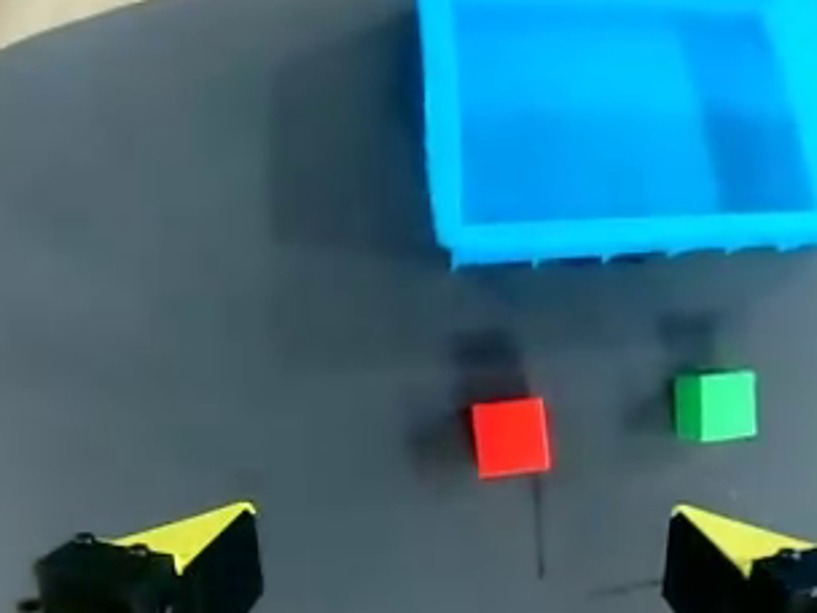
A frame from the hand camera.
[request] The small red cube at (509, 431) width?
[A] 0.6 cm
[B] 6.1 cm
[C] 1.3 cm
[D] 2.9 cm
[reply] [D]
